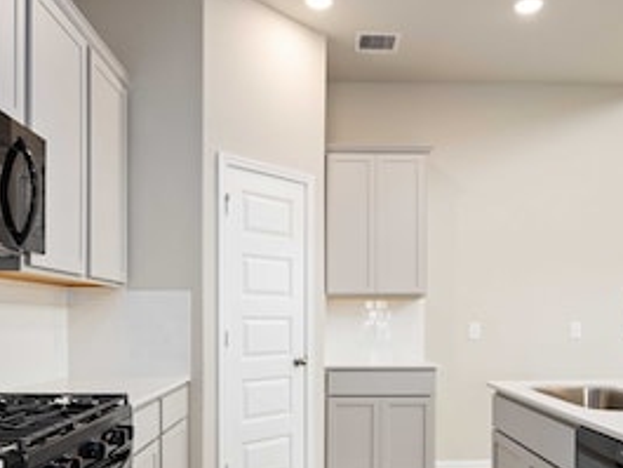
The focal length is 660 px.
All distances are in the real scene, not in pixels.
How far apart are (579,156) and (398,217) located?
1.71m

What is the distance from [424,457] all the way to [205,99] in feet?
8.71

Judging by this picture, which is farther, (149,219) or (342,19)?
(342,19)

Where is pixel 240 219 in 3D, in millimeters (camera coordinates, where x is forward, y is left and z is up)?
(3799, 391, 57)

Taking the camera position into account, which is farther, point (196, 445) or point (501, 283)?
point (501, 283)

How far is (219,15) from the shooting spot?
3877 millimetres

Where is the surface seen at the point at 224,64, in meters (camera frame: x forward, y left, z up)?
(3.86, 0.47, 0.90)

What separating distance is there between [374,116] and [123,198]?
251cm

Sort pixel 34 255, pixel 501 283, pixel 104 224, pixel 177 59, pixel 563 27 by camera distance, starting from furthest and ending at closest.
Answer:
pixel 501 283, pixel 563 27, pixel 177 59, pixel 104 224, pixel 34 255

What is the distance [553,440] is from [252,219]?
2204 millimetres

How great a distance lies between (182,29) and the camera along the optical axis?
12.4ft

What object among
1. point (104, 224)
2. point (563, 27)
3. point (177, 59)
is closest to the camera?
point (104, 224)

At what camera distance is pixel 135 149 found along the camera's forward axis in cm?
367

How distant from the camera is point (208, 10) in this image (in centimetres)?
380

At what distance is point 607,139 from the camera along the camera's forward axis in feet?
17.8

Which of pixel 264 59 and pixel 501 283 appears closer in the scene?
pixel 264 59

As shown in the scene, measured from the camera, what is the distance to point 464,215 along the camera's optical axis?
531cm

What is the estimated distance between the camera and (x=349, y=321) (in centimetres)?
503

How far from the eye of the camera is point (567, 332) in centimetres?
519

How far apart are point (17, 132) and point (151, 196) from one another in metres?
1.42

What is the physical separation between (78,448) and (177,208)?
6.76 feet

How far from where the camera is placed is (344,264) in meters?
4.78

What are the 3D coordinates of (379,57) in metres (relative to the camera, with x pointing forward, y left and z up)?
(4.95, -0.50, 1.22)
